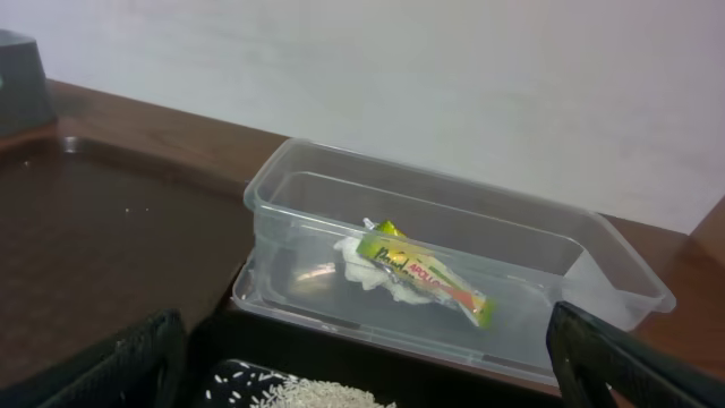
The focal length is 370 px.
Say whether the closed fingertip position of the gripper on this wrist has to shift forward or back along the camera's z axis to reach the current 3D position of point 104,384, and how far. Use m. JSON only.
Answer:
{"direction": "back", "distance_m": 0.027}

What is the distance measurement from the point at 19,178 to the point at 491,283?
48.9 centimetres

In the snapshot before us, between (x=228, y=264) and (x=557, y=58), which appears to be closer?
(x=228, y=264)

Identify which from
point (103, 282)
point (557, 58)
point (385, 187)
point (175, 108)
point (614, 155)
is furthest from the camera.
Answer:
point (175, 108)

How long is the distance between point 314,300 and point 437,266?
116 mm

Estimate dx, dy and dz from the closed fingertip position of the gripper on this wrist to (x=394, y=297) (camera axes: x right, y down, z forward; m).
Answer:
(0.031, 0.049, 0.230)

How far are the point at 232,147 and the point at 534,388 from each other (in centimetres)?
47.3

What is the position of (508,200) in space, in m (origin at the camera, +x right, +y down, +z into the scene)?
(0.147, -0.002, 0.363)

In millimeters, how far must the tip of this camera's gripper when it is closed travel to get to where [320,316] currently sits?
222

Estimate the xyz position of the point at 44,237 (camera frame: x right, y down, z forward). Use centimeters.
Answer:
(-27.5, 3.1, 31.7)

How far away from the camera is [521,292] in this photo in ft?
1.146

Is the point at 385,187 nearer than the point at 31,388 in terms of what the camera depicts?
No

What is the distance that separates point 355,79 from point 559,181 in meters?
0.370

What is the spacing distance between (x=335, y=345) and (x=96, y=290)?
0.192 metres

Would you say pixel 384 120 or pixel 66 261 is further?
pixel 384 120

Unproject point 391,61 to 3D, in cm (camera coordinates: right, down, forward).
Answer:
(4.7, -20.8, 54.4)

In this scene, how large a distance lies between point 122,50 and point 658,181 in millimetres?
884

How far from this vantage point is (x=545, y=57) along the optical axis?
0.515 m

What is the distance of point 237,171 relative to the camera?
1.601 feet

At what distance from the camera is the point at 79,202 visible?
367 millimetres

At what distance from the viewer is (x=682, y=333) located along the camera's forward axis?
39.0 cm

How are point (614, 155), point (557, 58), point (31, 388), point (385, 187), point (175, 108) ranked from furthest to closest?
1. point (175, 108)
2. point (614, 155)
3. point (557, 58)
4. point (385, 187)
5. point (31, 388)

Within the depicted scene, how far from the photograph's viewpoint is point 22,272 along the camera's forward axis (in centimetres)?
28.2

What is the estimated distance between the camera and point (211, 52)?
1.870 feet

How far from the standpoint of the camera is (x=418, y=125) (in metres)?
0.585

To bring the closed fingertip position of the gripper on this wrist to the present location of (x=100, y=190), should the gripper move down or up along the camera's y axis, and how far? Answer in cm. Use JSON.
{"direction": "up", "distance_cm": 4.7}

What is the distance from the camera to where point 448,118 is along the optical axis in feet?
1.883
